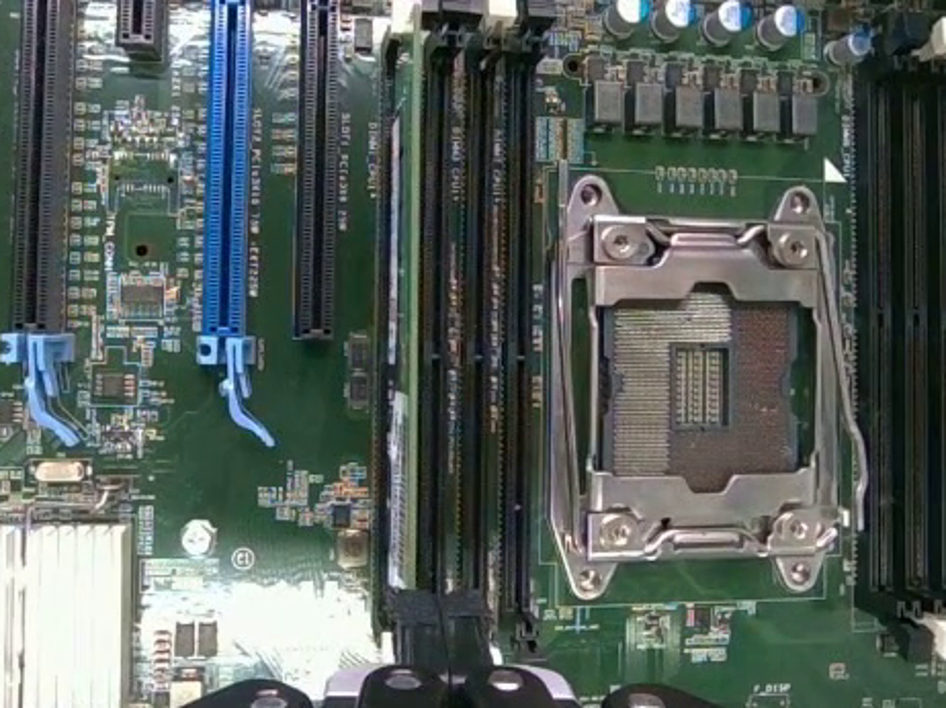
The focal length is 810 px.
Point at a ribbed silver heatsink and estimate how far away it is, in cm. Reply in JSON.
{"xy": [13, 625], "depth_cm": 17.3}
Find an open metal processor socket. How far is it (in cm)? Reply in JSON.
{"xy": [707, 379], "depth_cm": 20.0}
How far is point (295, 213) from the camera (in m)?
0.190
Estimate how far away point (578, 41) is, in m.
0.201
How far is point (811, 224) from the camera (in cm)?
20.6
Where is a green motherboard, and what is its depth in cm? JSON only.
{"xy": [154, 492], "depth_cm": 18.4}
